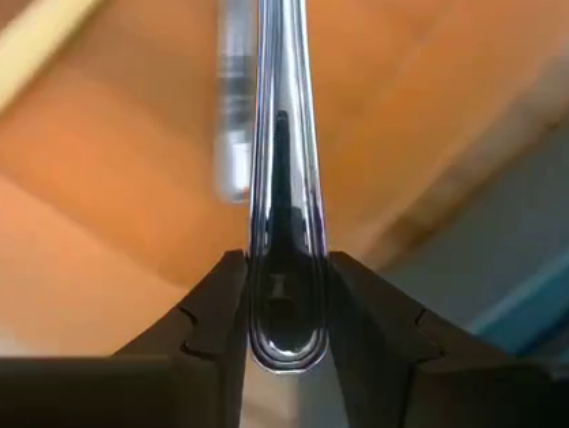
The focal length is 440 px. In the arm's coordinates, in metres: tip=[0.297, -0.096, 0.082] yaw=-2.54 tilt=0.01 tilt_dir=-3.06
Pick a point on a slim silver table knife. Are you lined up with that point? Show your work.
Slim silver table knife: pixel (279, 151)
Where the gripper would land: (293, 269)
Error right in the picture: about -0.004 m
Error up in the picture: about 0.028 m
Picture right, in the arm's axes = (cos(yaw), sin(yaw)) = (cos(-2.54), sin(-2.54)) = (-0.824, -0.566)
Picture up, in the arm's axes = (-sin(yaw), cos(yaw)) = (0.566, -0.824)
Move = error right * picture right + error up * picture up = -0.004 * (-0.824, -0.566) + 0.028 * (0.566, -0.824) = (0.019, -0.021) m
Goal = tip + move = (0.297, -0.096) + (0.019, -0.021) = (0.316, -0.117) m
Distance to move = sqrt(0.019^2 + (-0.021)^2) = 0.028 m
Lined up (within 0.02 m)? 0.028 >= 0.02, so no
